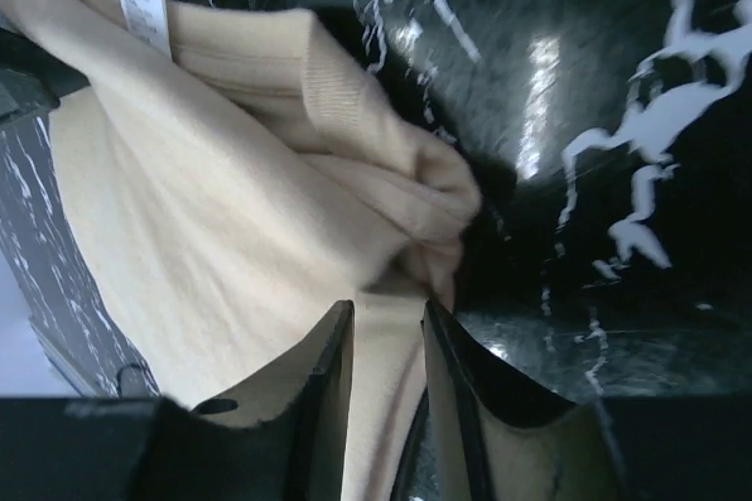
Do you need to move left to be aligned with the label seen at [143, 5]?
yes
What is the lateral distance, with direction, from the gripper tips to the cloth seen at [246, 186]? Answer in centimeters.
4.3 centimeters left, approximately.
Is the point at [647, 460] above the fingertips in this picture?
No.
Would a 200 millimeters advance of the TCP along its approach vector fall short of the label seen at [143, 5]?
no
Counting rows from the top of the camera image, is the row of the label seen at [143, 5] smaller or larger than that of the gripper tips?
The row number is smaller for the label seen at [143, 5].
